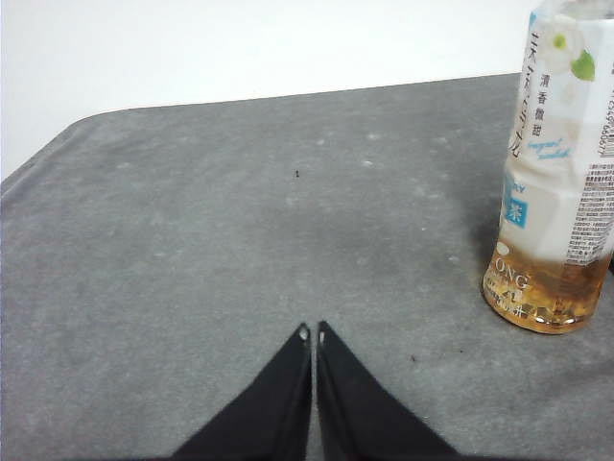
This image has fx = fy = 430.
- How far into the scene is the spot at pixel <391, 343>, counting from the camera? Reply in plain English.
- In camera coordinates, the spot at pixel <391, 343> has a depth of 0.279 metres.
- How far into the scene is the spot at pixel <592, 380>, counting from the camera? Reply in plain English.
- In camera coordinates, the spot at pixel <592, 380> has a depth of 0.244 metres.
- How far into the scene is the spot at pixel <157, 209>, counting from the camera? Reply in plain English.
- In camera coordinates, the spot at pixel <157, 209> has a depth of 0.456 metres.
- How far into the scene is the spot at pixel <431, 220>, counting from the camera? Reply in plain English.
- In camera coordinates, the spot at pixel <431, 220> has a depth of 0.391 metres.
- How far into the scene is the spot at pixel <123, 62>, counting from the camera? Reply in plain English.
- In camera coordinates, the spot at pixel <123, 62> has a depth of 0.689 metres.
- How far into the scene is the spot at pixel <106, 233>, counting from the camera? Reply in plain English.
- In camera coordinates, the spot at pixel <106, 233> has a depth of 0.424 metres.
